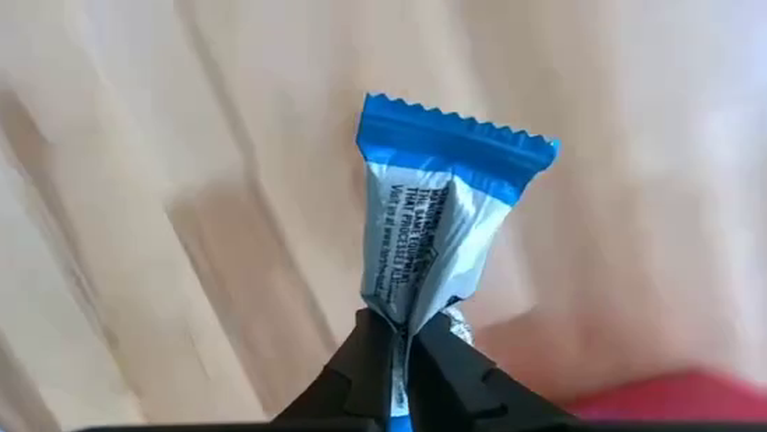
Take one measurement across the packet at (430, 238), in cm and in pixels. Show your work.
Physical size ≈ 4.2 cm
Endpoints: (407, 331), (462, 119)
Size in pixels = √((462 − 407)² + (331 − 119)²) = 219 px
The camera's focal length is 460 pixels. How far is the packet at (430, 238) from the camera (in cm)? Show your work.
Distance = focal length × physical size ÷ size in pixels = 460 × 4.2 ÷ 219 = 8.8 cm
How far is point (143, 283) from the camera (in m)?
0.184
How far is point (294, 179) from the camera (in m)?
0.178
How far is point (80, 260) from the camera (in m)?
0.180
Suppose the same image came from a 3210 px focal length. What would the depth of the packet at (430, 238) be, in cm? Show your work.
Distance = focal length × physical size ÷ size in pixels = 3210 × 4.2 ÷ 219 = 61.6 cm
